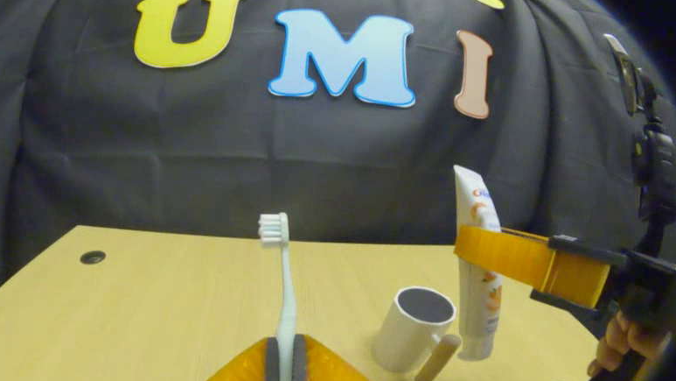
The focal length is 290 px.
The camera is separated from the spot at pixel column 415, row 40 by 73cm.
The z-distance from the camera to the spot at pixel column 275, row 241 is 17cm.
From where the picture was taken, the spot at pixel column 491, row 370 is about 30cm away.
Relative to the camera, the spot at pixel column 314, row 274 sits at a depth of 53cm.
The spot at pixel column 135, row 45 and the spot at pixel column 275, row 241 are 87cm apart.
